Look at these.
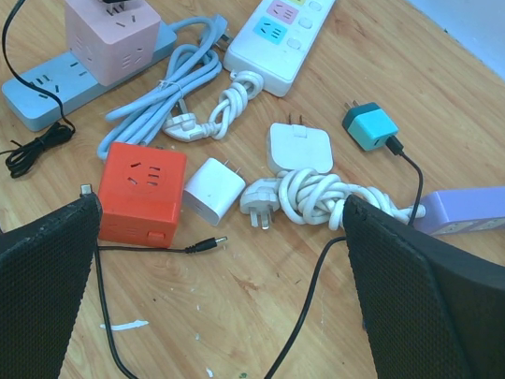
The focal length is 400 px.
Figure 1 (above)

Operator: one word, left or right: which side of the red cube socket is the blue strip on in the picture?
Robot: left
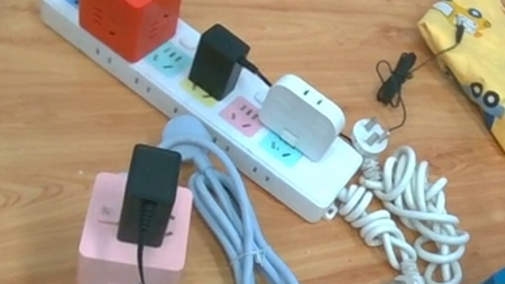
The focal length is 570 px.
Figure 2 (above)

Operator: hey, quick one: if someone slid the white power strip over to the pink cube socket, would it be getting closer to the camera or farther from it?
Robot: closer
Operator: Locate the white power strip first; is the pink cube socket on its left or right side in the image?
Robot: left
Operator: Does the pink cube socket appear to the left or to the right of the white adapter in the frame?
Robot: left
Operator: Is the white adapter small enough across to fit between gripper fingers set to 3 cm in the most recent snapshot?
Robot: no
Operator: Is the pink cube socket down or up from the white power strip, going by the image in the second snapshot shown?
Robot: down
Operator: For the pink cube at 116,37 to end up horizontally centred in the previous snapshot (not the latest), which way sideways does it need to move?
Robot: right
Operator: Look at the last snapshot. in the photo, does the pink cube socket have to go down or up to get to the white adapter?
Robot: up
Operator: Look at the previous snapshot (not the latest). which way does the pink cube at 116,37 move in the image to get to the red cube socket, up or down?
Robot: down
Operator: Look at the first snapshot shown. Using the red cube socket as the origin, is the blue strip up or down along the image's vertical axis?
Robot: up
